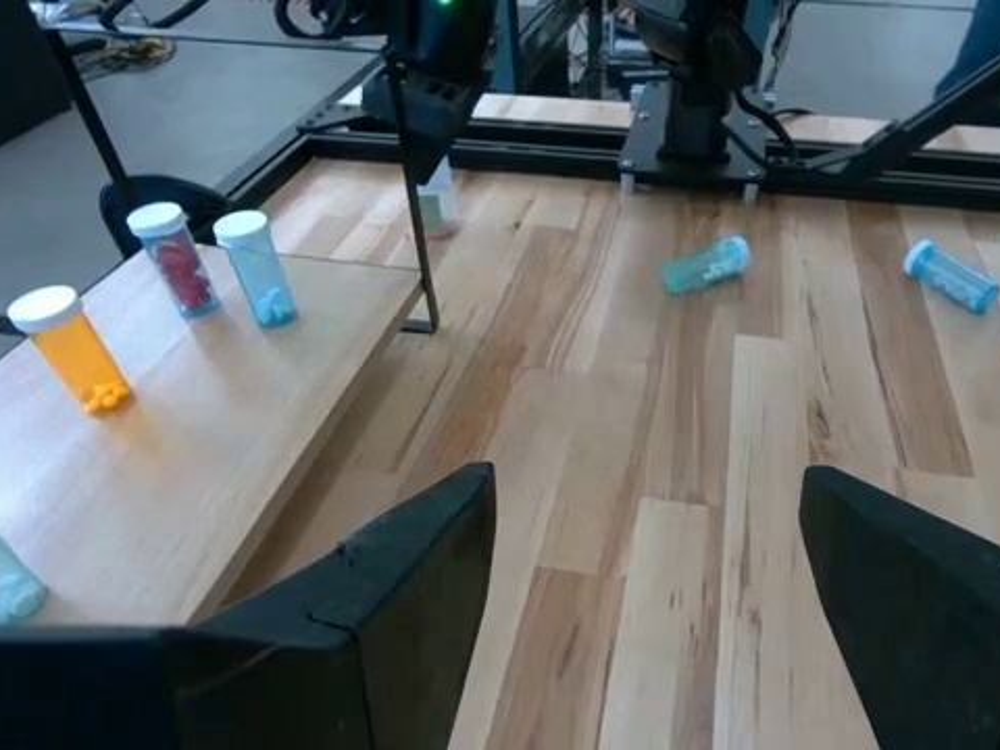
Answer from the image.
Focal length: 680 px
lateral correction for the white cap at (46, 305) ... 26.0 cm left
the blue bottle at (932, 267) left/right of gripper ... right
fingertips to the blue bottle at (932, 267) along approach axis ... 38.3 cm
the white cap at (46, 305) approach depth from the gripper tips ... 19.6 cm
